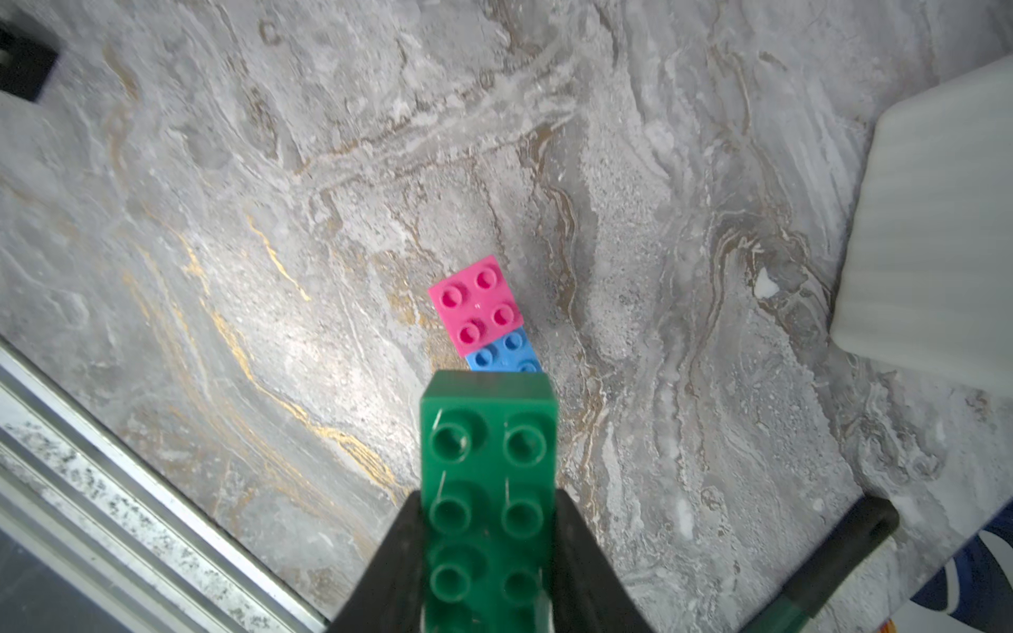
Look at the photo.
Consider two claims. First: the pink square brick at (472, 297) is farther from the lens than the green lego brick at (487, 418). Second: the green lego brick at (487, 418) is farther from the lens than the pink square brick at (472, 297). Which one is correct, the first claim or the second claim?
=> The first claim.
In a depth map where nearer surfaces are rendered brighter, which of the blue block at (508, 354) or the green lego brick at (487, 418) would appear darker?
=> The blue block.
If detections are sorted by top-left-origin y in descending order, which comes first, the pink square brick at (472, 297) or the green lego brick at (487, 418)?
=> The green lego brick.
